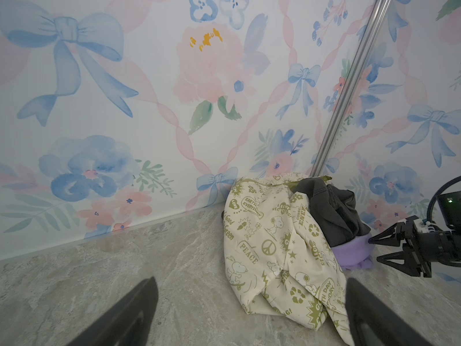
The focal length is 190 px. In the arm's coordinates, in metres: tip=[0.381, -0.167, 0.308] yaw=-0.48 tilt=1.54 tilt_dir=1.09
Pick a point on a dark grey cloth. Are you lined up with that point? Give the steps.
Dark grey cloth: pixel (333, 212)
Spot straight below the gripper: below the image
Offset right in the image ≈ 0.245 m
Offset up in the image ≈ 0.322 m
Image right, in the arm's axes = (cos(yaw), sin(yaw)) = (cos(-0.48), sin(-0.48)) = (0.887, -0.462)
Image up, in the arm's axes = (-sin(yaw), cos(yaw)) = (0.462, 0.887)
Move = offset right × image right + offset up × image up = 0.245 × (0.887, -0.462) + 0.322 × (0.462, 0.887) = (0.366, 0.172) m
Target = tip + move = (0.381, -0.167) + (0.366, 0.172) = (0.747, 0.005) m
Length of the move = √(0.366² + 0.172²) = 0.404 m
Lined up (within 0.02 m)? 0.404 ≥ 0.02, so no
